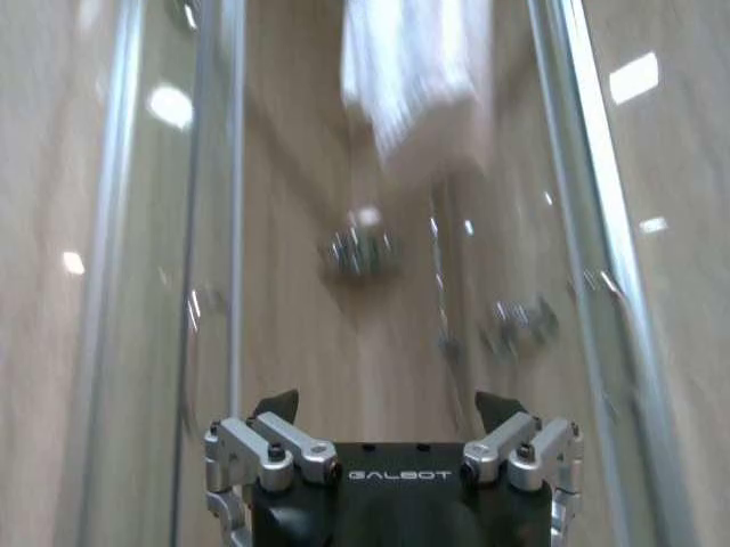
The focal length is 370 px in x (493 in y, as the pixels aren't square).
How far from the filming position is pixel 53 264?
68.4 centimetres

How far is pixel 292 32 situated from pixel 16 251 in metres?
0.979

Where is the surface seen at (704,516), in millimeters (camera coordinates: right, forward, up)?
(580, 660, -312)

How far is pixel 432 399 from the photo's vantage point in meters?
1.058

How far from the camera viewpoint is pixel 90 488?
62.4 cm

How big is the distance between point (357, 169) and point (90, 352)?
3.079 ft

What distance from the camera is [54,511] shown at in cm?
61.0

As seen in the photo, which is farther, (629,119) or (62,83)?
(629,119)

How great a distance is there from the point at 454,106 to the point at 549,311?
0.656 metres

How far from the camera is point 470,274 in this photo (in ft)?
3.467

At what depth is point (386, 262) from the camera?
119.7 cm

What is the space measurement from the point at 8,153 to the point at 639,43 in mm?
1321

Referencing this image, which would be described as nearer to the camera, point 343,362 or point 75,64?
point 75,64

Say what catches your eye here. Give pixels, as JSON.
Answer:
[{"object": "glass panels", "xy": [170, 228]}]

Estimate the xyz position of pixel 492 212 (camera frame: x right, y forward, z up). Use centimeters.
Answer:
(33.4, 104.1, 13.9)

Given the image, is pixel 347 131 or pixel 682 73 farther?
pixel 347 131

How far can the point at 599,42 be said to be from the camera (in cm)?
94.9

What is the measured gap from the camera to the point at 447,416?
3.348 feet
